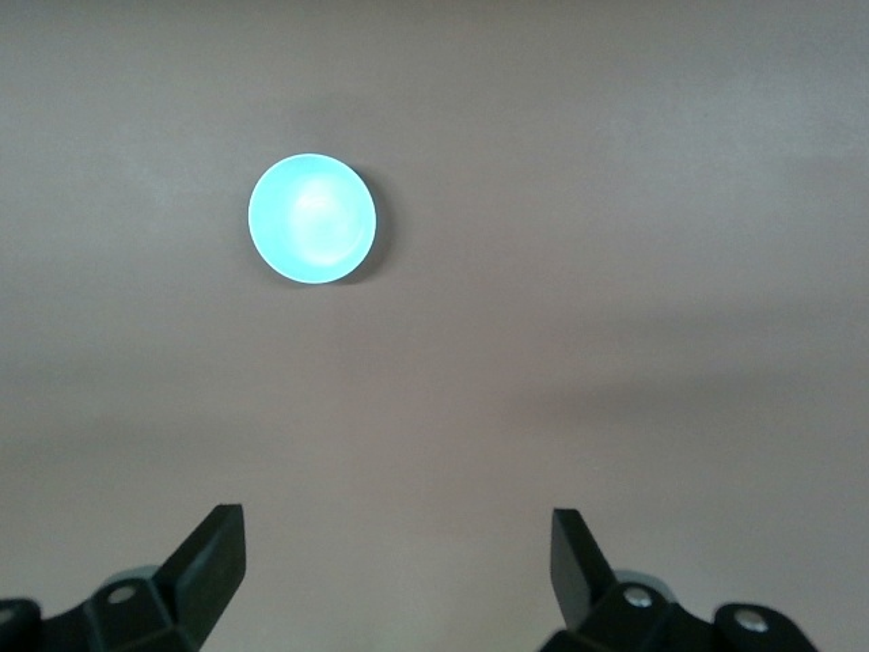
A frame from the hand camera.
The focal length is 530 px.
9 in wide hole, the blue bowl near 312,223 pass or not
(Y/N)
Y
